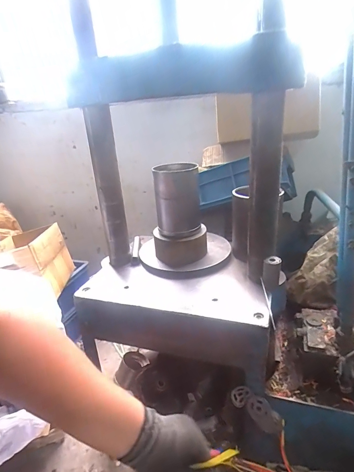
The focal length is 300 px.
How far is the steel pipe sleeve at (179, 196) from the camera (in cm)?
79.5
